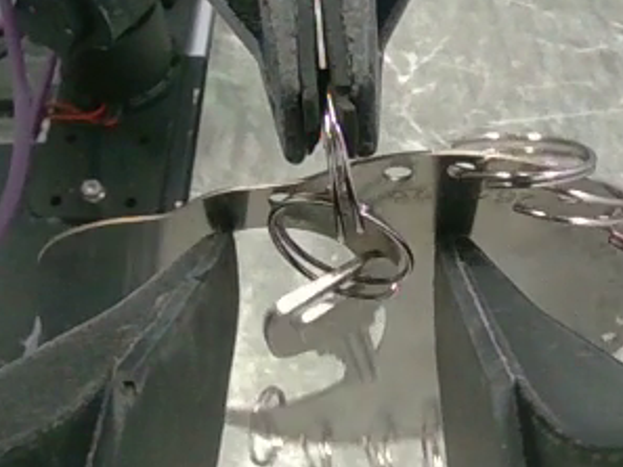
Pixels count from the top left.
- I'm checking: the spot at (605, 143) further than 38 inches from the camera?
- No
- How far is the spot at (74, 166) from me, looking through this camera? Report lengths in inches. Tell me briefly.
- The camera sees the spot at (74, 166) at a depth of 20.0 inches.
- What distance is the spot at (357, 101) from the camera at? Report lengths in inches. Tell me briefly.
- From the viewpoint of this photo, the spot at (357, 101) is 4.6 inches away.
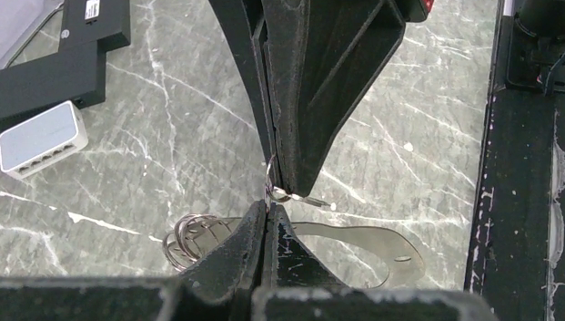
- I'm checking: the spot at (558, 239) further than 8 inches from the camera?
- Yes
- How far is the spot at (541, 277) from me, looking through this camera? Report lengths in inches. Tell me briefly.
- The camera sees the spot at (541, 277) at a depth of 13.3 inches.
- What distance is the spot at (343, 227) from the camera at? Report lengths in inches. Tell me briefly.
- From the viewpoint of this photo, the spot at (343, 227) is 15.5 inches away.
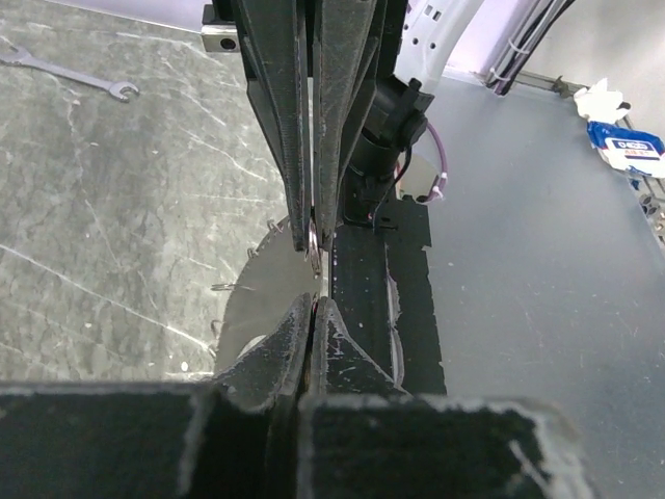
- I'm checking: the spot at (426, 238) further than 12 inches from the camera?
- Yes
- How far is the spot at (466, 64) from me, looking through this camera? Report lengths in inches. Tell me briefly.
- The camera sees the spot at (466, 64) at a depth of 31.0 inches.
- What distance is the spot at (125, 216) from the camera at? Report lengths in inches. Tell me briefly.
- From the viewpoint of this photo, the spot at (125, 216) is 18.7 inches away.
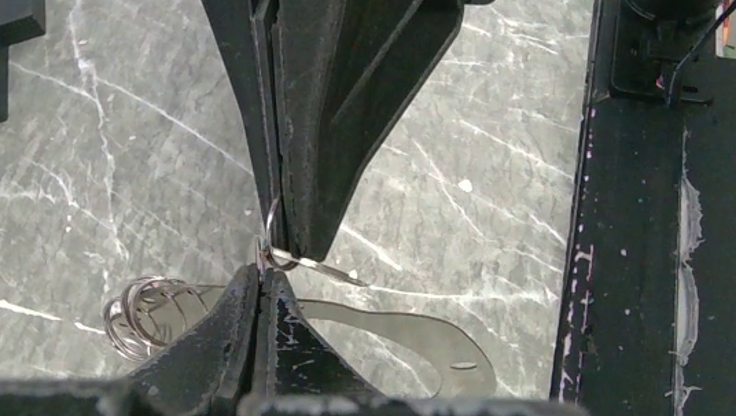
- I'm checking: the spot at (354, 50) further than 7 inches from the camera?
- No
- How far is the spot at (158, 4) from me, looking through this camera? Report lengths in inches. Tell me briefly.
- The camera sees the spot at (158, 4) at a depth of 22.0 inches.
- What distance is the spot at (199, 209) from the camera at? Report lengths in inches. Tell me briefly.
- From the viewpoint of this photo, the spot at (199, 209) is 17.4 inches away.
